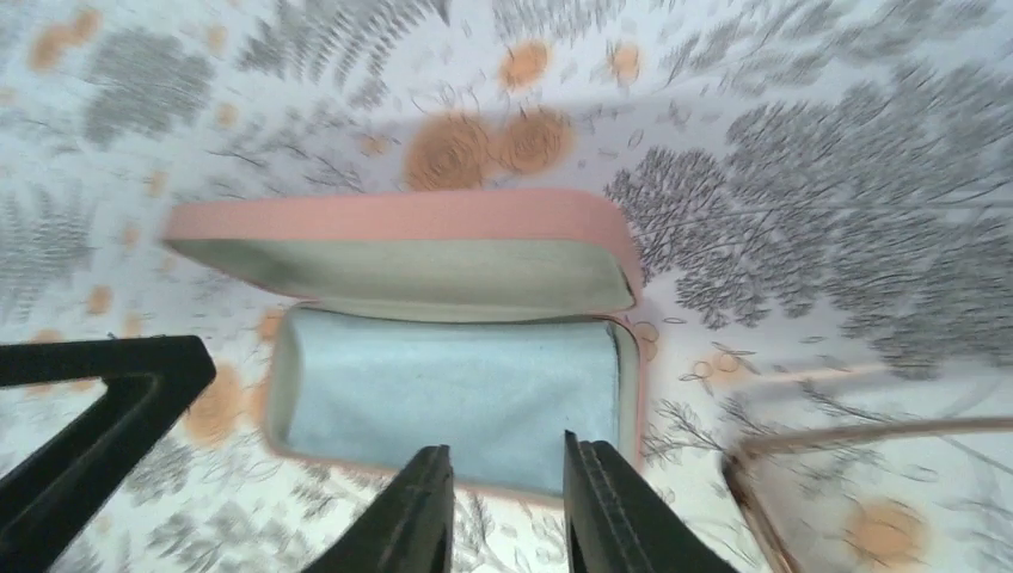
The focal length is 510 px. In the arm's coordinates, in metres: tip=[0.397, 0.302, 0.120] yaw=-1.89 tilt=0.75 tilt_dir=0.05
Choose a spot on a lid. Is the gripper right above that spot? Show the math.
Lid: pixel (508, 253)
Spot straight below the gripper: (614, 447)
Gap right in the image: about -0.014 m
Gap up in the image: about 0.054 m
Image right, in the arm's axes = (cos(yaw), sin(yaw)) = (cos(-1.89), sin(-1.89)) = (-0.314, -0.949)
Image up, in the arm's axes = (-sin(yaw), cos(yaw)) = (0.949, -0.314)
Move = gap right * image right + gap up * image up = -0.014 * (-0.314, -0.949) + 0.054 * (0.949, -0.314) = (0.056, -0.004) m
Target = tip + move = (0.397, 0.302) + (0.056, -0.004) = (0.453, 0.298) m
Distance to move = sqrt(0.056^2 + (-0.004)^2) = 0.056 m
Lined up (within 0.02 m)? 0.056 >= 0.02, so no
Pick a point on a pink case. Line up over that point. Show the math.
Pink case: pixel (237, 235)
Spot straight below the gripper: (614, 447)
Gap right in the image: about -0.099 m
Gap up in the image: about 0.066 m
Image right, in the arm's axes = (cos(yaw), sin(yaw)) = (cos(-1.89), sin(-1.89)) = (-0.314, -0.949)
Image up, in the arm's axes = (-sin(yaw), cos(yaw)) = (0.949, -0.314)
Move = gap right * image right + gap up * image up = -0.099 * (-0.314, -0.949) + 0.066 * (0.949, -0.314) = (0.094, 0.073) m
Target = tip + move = (0.397, 0.302) + (0.094, 0.073) = (0.491, 0.375) m
Distance to move = sqrt(0.094^2 + 0.073^2) = 0.119 m
Already lined up (within 0.02 m)? 0.119 >= 0.02, so no
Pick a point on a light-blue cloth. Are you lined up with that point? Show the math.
Light-blue cloth: pixel (479, 388)
Spot straight below the gripper: (614, 447)
Gap right in the image: about -0.052 m
Gap up in the image: about 0.023 m
Image right, in the arm's axes = (cos(yaw), sin(yaw)) = (cos(-1.89), sin(-1.89)) = (-0.314, -0.949)
Image up, in the arm's axes = (-sin(yaw), cos(yaw)) = (0.949, -0.314)
Move = gap right * image right + gap up * image up = -0.052 * (-0.314, -0.949) + 0.023 * (0.949, -0.314) = (0.038, 0.042) m
Target = tip + move = (0.397, 0.302) + (0.038, 0.042) = (0.435, 0.344) m
Distance to move = sqrt(0.038^2 + 0.042^2) = 0.057 m
Lined up (within 0.02 m)? 0.057 >= 0.02, so no
